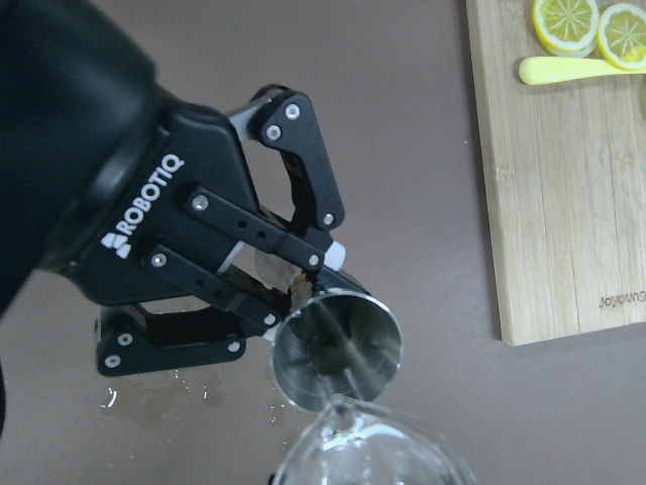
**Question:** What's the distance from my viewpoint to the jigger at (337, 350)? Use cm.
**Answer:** 19.3

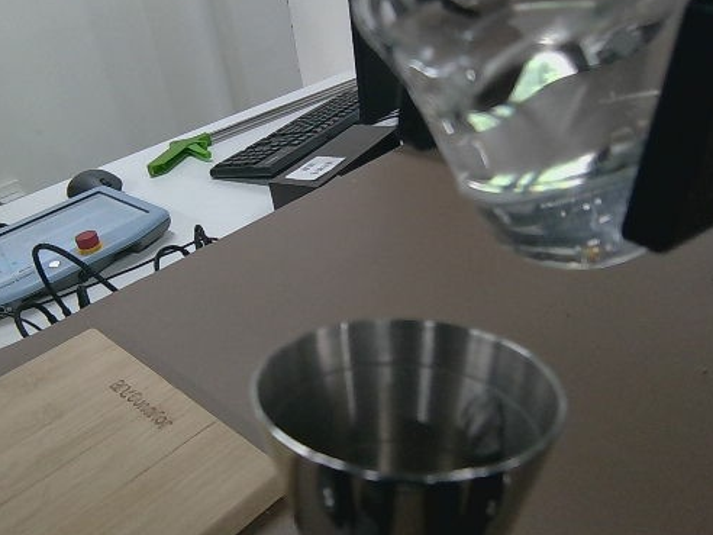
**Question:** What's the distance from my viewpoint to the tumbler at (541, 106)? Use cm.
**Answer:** 10.4

